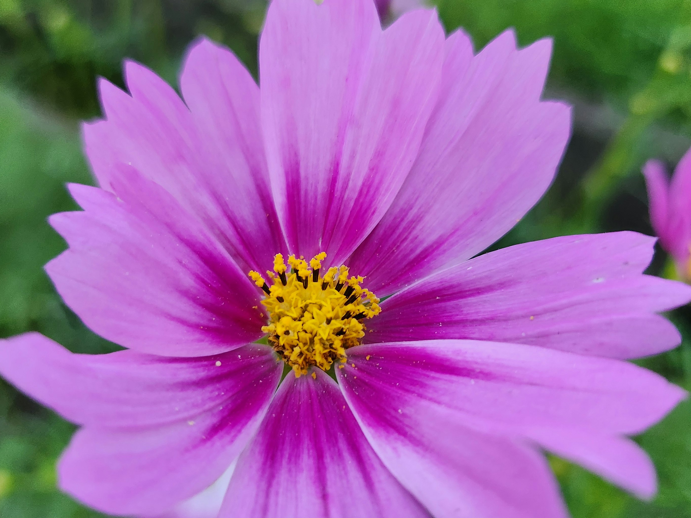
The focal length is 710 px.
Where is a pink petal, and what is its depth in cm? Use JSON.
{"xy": [498, 429], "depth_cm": 8.2}
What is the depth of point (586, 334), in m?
0.088
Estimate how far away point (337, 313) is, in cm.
10.6
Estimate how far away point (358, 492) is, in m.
0.088
